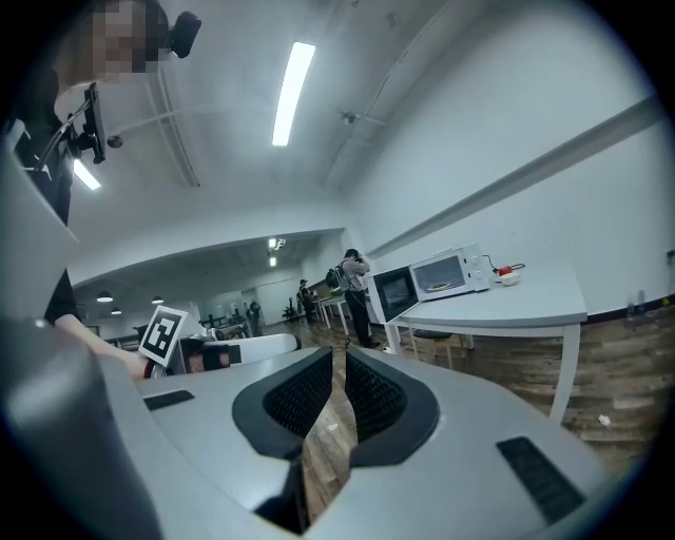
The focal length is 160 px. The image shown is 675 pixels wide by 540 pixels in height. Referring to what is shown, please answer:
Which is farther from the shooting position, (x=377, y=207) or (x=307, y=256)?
(x=307, y=256)

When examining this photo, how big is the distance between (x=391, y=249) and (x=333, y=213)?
4.476 ft

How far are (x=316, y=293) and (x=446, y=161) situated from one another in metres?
4.255

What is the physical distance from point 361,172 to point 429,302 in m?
2.621

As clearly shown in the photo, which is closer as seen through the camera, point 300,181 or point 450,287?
point 450,287

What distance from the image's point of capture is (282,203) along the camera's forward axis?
2679 millimetres

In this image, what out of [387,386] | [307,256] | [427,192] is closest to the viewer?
[387,386]

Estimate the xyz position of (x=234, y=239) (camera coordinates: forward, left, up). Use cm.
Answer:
(221.2, 160.1, 43.9)

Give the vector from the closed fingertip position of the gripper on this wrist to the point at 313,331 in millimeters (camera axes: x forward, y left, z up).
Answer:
(3639, 577, -1519)

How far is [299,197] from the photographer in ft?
9.332

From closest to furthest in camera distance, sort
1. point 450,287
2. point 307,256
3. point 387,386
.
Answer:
point 387,386 → point 450,287 → point 307,256

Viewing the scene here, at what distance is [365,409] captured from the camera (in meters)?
0.077

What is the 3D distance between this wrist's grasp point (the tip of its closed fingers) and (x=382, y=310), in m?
0.664

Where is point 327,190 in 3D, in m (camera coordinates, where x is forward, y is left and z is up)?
(3.169, 0.211, 1.648)

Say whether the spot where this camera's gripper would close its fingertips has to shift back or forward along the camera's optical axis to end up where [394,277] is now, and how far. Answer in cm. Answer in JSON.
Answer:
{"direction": "forward", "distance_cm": 73.4}

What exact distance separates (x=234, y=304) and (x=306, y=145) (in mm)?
4567

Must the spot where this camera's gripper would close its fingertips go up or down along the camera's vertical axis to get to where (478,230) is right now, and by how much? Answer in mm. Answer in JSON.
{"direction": "up", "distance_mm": 458}

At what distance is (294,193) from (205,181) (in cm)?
167.9

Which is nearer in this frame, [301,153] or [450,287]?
[450,287]

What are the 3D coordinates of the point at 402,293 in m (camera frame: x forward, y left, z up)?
(0.848, -0.364, -0.144)

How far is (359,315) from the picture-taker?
87.95 inches

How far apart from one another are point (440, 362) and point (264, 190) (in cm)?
353.5

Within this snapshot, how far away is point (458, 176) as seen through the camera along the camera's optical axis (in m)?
1.295

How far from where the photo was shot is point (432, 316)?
0.619 metres

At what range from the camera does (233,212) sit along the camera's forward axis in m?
2.276

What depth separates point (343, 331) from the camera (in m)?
3.216

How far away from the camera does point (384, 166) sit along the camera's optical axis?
7.014 ft
